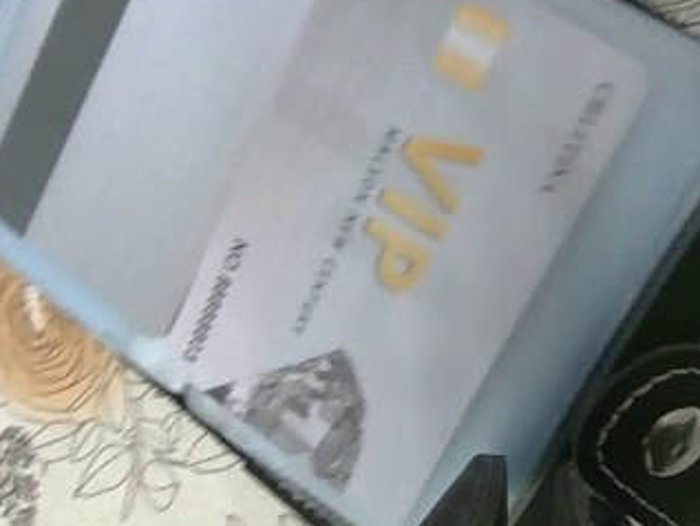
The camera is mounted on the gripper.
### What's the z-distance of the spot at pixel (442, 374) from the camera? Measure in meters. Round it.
0.15 meters.

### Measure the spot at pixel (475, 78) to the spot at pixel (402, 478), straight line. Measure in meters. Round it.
0.07 meters.

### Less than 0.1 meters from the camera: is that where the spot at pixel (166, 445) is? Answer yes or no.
No.

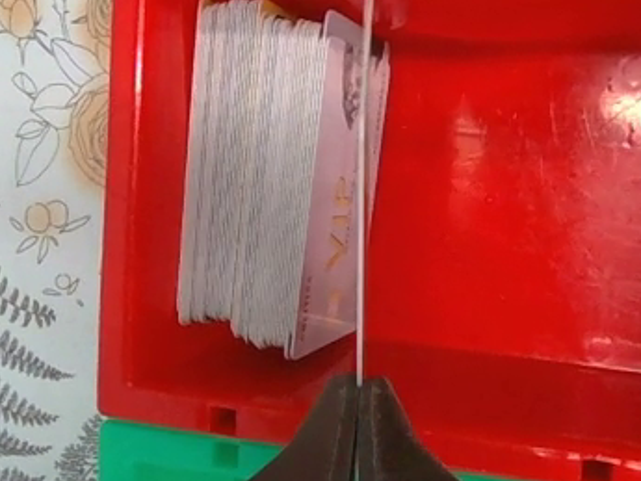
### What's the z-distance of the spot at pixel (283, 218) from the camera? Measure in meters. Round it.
0.21 meters.

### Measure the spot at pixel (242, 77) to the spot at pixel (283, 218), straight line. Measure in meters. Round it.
0.04 meters.

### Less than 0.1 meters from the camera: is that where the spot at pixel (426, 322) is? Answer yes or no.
No.

